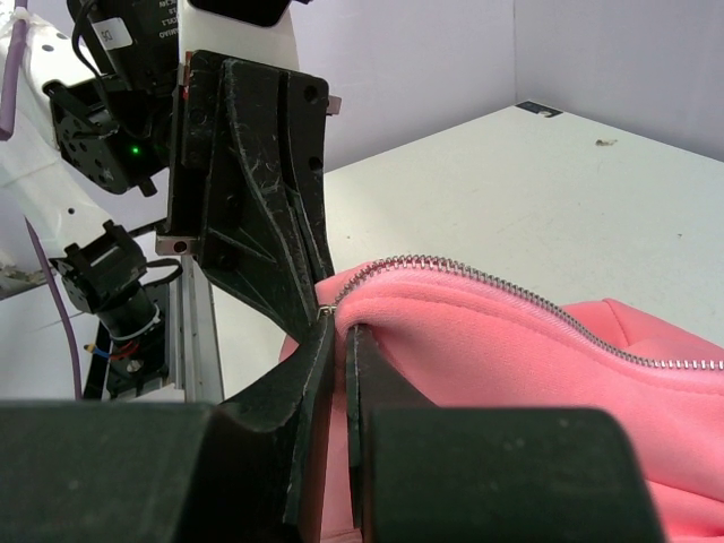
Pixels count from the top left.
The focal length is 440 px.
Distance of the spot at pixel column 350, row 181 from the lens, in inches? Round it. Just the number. 31
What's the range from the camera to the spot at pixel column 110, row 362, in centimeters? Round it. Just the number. 53
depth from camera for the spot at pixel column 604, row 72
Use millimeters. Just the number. 720
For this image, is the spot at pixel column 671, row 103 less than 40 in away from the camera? Yes
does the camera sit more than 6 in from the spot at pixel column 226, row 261 Yes
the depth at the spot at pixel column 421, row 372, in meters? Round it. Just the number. 0.15
